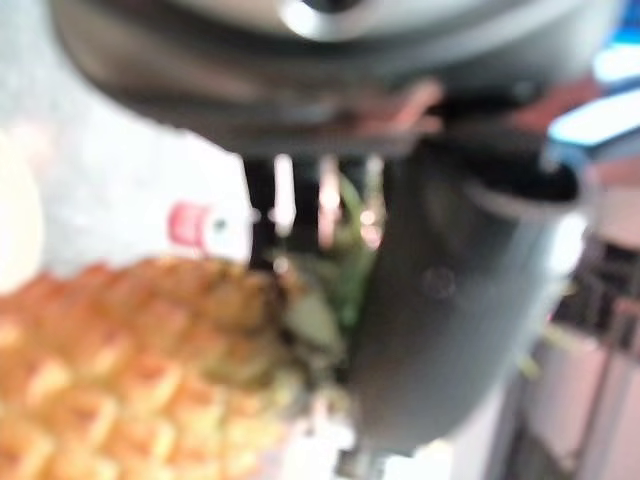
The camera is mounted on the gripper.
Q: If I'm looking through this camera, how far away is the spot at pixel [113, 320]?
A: 105 mm
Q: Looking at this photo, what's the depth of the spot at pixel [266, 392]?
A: 104 mm
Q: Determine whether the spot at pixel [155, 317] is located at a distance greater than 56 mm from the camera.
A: yes
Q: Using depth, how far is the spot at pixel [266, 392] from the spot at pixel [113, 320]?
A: 59 mm
